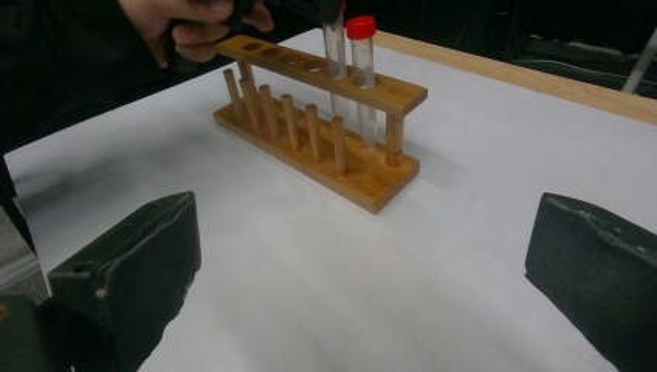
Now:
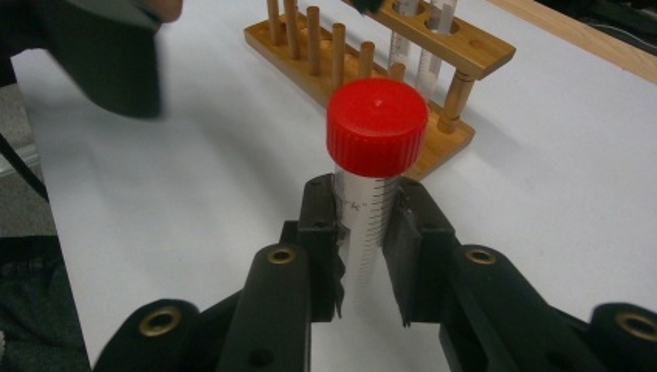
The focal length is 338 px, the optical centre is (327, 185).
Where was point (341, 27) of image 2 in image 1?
[288, 96]
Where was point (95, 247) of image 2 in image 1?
hidden
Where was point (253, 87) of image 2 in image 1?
[225, 159]
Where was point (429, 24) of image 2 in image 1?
[357, 82]
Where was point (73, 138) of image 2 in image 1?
[67, 228]
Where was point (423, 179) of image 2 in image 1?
[382, 209]
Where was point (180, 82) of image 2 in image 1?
[160, 166]
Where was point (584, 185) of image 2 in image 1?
[522, 189]
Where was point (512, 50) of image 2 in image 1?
[423, 90]
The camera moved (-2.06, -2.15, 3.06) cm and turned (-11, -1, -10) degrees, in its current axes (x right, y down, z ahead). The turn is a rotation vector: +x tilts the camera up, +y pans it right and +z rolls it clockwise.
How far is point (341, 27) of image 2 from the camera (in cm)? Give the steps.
Match in image 1: (288, 96)
Lens distortion: small
Corrected for the turn = (288, 96) rotated by (11, 1, 10) degrees = (314, 17)
Disparity in x = 314 - 341 = -27 px
Pixels from centre = 314 - 327 = -13 px
Depth = (focal length * move right - pixels from centre * move ahead) / disparity = (338 * (-2.06) - (-13) * 3.06) / (-27) = (-696.28 - (-39.78)) / (-27) = -656.5 / (-27) = 24.3 cm
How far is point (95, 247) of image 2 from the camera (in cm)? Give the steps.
Match in image 1: hidden, so can't triangulate
Depth by eye: about 21.4 cm
